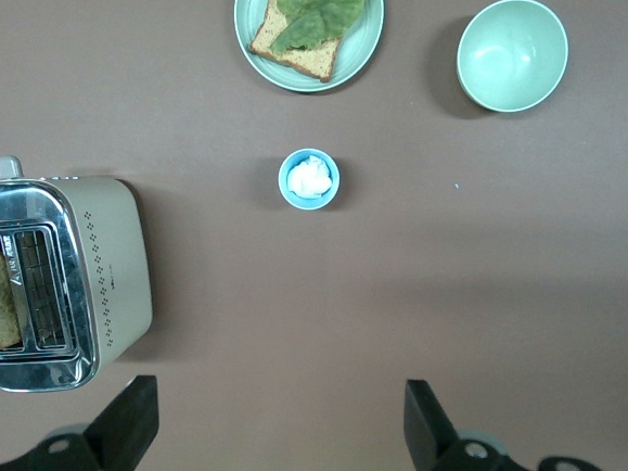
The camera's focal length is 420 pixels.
1. From pixel column 329, row 304, how far is pixel column 361, row 287? Give it in mm. No need to be exact.
~56 millimetres
2. Find the distance between pixel column 615, row 353 and the camera. Give it in mm. No need to be exact.
~631 millimetres
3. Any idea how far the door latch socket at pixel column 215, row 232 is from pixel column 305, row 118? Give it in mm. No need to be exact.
No door latch socket in view, so I can't say.
